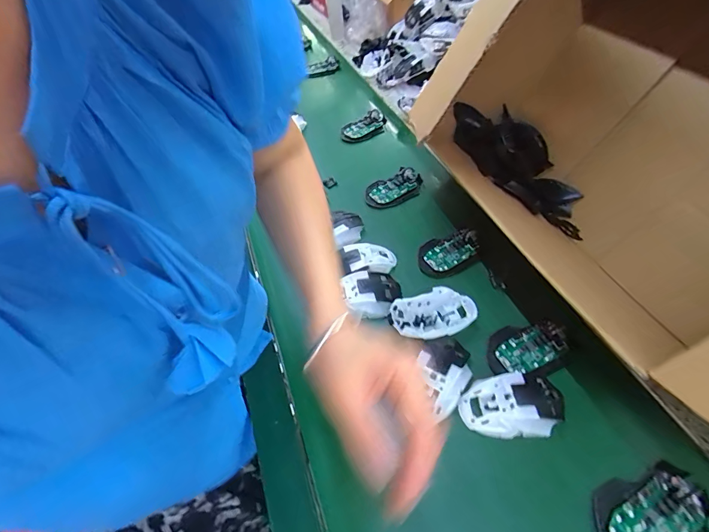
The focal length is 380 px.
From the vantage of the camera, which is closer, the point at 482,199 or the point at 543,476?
the point at 543,476

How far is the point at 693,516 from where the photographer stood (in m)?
0.35

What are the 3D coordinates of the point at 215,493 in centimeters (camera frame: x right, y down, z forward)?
(-18.2, 30.0, 49.4)

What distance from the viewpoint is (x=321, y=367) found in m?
0.27

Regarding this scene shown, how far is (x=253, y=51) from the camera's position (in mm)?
221

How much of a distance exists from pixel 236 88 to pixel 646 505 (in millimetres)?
510

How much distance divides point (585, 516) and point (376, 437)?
0.30 meters

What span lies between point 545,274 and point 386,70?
742 mm

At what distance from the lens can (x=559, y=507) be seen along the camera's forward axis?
0.39 metres

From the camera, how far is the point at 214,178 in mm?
232

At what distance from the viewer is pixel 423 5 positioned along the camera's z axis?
0.91 meters

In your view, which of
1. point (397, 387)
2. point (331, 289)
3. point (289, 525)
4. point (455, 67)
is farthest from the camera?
point (455, 67)

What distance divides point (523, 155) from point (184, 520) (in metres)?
0.74

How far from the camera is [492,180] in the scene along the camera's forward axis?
61.5 cm

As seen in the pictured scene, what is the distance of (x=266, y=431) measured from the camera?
1.467ft

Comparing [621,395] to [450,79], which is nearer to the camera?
[621,395]

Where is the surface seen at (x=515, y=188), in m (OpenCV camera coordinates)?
(0.253, -0.122, 0.592)

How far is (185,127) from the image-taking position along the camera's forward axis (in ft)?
0.68

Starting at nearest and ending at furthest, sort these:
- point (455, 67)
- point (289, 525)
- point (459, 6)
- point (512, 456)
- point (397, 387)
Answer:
point (397, 387) < point (289, 525) < point (512, 456) < point (455, 67) < point (459, 6)

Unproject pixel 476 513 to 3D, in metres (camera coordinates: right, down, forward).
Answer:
(0.134, 0.273, 0.414)

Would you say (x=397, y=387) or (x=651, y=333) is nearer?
(x=397, y=387)

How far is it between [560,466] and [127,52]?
19.92 inches

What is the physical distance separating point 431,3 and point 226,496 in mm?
1073
